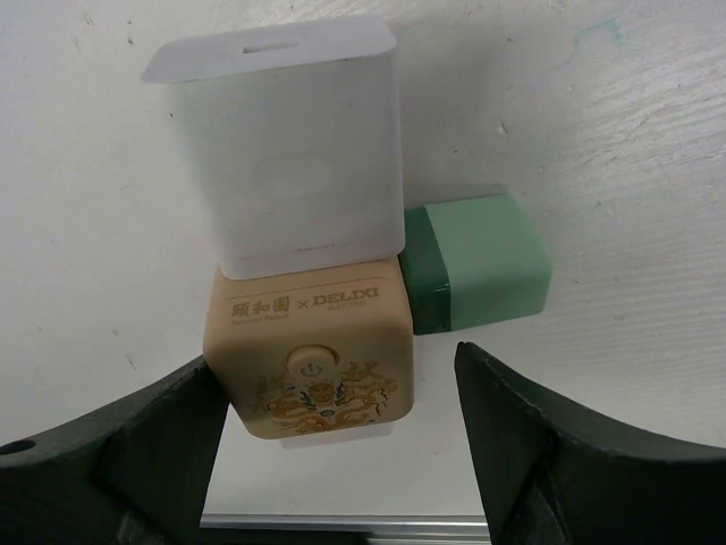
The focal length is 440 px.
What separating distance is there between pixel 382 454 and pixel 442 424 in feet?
0.154

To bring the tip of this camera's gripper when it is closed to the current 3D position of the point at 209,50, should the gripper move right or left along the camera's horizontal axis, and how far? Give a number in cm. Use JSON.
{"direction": "left", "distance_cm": 2.8}

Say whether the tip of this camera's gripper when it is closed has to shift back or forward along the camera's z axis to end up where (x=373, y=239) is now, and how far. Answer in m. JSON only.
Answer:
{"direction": "back", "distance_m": 0.029}

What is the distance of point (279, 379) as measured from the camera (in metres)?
0.123

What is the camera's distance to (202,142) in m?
0.096

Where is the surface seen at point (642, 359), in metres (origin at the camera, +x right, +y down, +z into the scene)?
(0.112, 0.034, 0.180)

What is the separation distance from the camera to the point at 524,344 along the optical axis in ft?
0.627

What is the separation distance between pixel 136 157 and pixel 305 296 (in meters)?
0.131

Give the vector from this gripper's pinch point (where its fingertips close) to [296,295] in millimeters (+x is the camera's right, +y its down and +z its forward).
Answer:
(-12, -19, -30)

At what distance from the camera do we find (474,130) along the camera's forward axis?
15.3cm

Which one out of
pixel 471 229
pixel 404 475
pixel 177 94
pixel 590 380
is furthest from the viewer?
pixel 404 475

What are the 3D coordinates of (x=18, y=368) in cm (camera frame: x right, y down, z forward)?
(-25.0, 6.6, 31.1)

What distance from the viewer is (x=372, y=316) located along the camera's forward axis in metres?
0.114

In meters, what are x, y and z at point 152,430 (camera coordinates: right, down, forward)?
(-0.045, 0.032, 0.090)

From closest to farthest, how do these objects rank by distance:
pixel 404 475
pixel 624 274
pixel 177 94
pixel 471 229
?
1. pixel 177 94
2. pixel 471 229
3. pixel 624 274
4. pixel 404 475

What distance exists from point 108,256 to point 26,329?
0.111 m

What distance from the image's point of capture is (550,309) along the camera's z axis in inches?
7.05

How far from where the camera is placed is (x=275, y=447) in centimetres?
27.6

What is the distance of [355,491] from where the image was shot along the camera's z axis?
0.910ft

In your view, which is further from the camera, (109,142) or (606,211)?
(109,142)

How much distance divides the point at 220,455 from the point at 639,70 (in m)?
0.307

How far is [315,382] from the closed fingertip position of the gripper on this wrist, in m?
0.025

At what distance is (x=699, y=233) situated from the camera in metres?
0.150

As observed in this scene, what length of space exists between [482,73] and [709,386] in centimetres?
15.4

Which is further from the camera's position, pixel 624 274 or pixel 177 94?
pixel 624 274

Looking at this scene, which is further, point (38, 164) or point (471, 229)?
point (38, 164)

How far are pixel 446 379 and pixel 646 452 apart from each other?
0.506 feet
